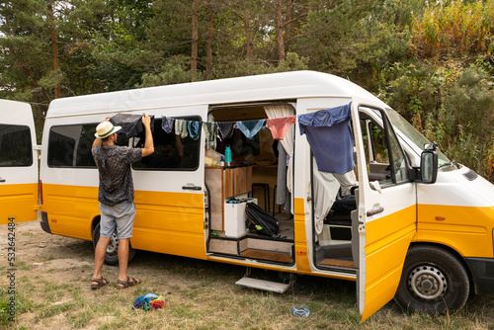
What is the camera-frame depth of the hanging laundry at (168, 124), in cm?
511.7
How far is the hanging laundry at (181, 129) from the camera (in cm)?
505.5
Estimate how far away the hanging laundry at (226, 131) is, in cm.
516.0
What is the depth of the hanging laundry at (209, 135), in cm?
507.4
